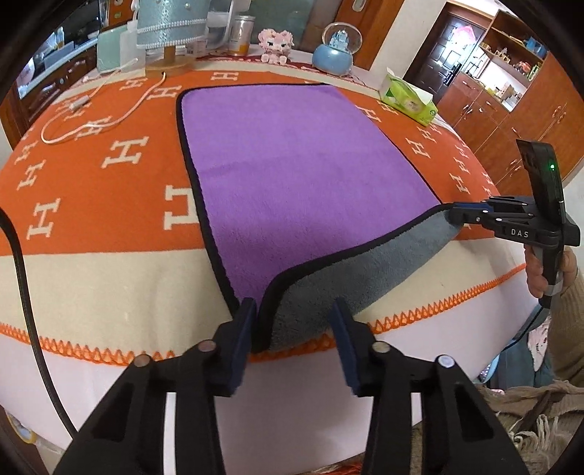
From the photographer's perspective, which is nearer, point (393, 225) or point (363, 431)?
point (363, 431)

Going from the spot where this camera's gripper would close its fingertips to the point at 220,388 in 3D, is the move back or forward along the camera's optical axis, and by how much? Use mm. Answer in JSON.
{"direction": "back", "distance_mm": 69}

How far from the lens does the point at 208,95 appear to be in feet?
0.783

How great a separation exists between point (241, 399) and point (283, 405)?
0.026 m

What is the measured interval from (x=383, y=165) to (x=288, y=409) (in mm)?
277

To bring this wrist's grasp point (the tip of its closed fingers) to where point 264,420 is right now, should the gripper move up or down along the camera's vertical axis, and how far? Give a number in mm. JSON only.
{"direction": "down", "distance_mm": 72}

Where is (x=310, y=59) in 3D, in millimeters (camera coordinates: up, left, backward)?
(547, -57, -480)

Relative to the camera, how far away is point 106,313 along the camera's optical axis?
109 millimetres

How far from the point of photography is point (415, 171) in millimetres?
276

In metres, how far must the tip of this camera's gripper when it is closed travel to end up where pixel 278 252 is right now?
0.044

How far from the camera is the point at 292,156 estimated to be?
21.4cm

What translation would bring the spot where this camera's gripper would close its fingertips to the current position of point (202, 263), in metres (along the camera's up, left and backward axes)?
(0.024, 0.061, -0.016)

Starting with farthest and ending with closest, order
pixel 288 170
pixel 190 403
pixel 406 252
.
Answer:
pixel 288 170
pixel 406 252
pixel 190 403

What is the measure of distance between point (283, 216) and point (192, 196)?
0.077 m

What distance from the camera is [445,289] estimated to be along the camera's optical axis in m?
0.194

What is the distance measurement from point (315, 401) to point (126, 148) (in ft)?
0.944

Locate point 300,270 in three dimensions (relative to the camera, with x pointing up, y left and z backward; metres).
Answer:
(-0.014, -0.006, -0.136)

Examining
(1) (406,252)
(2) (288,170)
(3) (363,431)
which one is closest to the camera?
(3) (363,431)

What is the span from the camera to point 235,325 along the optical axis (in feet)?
0.297

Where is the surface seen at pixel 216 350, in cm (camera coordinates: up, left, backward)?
(-3.7, 2.7, -7.2)

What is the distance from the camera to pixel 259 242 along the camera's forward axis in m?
0.160

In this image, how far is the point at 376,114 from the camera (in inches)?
13.84

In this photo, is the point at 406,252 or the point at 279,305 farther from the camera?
the point at 406,252

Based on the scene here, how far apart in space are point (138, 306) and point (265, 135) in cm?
20.2

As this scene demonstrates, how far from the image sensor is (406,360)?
0.065 metres

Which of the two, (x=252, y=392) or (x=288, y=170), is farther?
(x=288, y=170)

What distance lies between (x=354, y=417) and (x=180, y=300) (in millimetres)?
145
